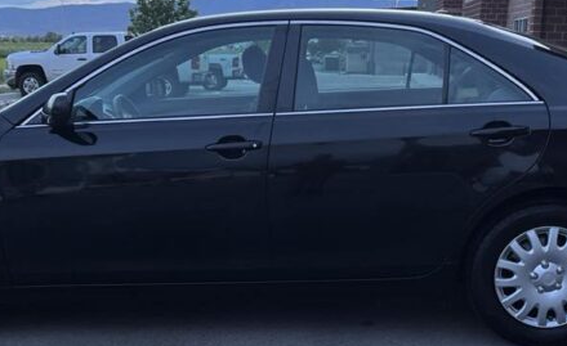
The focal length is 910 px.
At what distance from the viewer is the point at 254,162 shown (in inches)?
179

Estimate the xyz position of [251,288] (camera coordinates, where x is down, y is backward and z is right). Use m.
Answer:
(0.62, -4.79, -0.17)

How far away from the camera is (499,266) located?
4.54 metres

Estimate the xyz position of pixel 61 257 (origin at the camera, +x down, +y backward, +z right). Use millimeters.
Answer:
(441, -4672, -1151)

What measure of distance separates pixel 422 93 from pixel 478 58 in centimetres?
34

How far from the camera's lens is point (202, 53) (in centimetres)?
481

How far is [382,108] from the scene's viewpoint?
4625 millimetres

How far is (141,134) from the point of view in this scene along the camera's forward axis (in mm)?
4620

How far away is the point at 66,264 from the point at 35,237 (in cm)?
21

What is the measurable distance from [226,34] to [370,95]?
0.83 meters

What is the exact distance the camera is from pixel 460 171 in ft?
14.9

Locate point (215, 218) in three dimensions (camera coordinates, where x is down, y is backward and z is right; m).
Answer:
(0.23, -4.58, -0.34)

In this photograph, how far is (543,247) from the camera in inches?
178

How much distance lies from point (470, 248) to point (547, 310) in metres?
0.49

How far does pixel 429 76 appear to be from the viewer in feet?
15.3

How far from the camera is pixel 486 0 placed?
111 feet

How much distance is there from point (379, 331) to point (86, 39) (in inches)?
1017

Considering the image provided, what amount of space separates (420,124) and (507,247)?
0.76 metres
